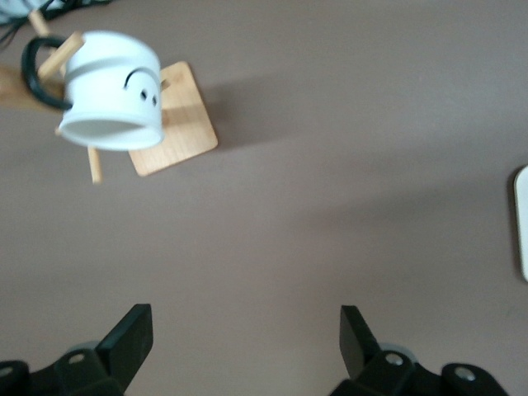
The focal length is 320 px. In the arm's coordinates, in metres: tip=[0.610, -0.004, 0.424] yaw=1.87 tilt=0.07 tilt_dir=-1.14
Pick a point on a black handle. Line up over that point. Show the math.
Black handle: at (52, 41)
Going straight down, the gripper lands at: (277, 212)
Error right in the image ≈ -0.172 m
Error up in the image ≈ 0.188 m
Image right, in the arm's axes = (cos(yaw), sin(yaw)) = (cos(1.87), sin(1.87)) = (-0.295, 0.956)
Image up, in the arm's axes = (-sin(yaw), cos(yaw)) = (-0.956, -0.295)
Move = error right × image right + error up × image up = -0.172 × (-0.295, 0.956) + 0.188 × (-0.956, -0.295) = (-0.129, -0.220) m
Goal = tip + move = (0.610, -0.004) + (-0.129, -0.220) = (0.481, -0.224) m
Length of the move = √((-0.129)² + (-0.220)²) = 0.255 m
Lined up to begin with (within 0.02 m)? 0.255 ≥ 0.02, so no
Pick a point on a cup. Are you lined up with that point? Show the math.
Cup: at (110, 105)
Going straight down, the gripper lands at: (277, 212)
Error right in the image ≈ -0.128 m
Error up in the image ≈ 0.136 m
Image right, in the arm's axes = (cos(yaw), sin(yaw)) = (cos(1.87), sin(1.87)) = (-0.295, 0.956)
Image up, in the arm's axes = (-sin(yaw), cos(yaw)) = (-0.956, -0.295)
Move = error right × image right + error up × image up = -0.128 × (-0.295, 0.956) + 0.136 × (-0.956, -0.295) = (-0.092, -0.162) m
Goal = tip + move = (0.610, -0.004) + (-0.092, -0.162) = (0.518, -0.166) m
Length of the move = √((-0.092)² + (-0.162)²) = 0.186 m
Lined up (within 0.02 m)? 0.186 ≥ 0.02, so no
